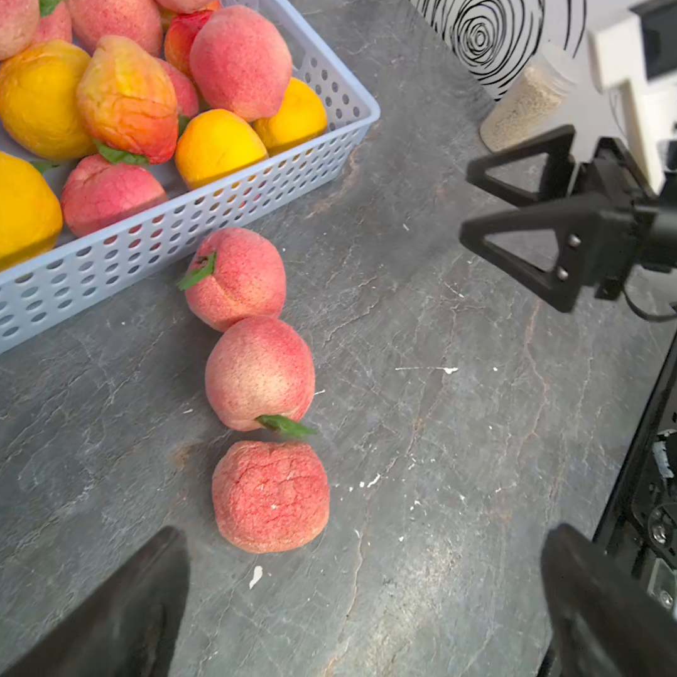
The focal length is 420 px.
Give the depth of the pink peach at (260, 377) relative to the camera. A rough figure will do. Spell it out.
Answer:
Nine inches.
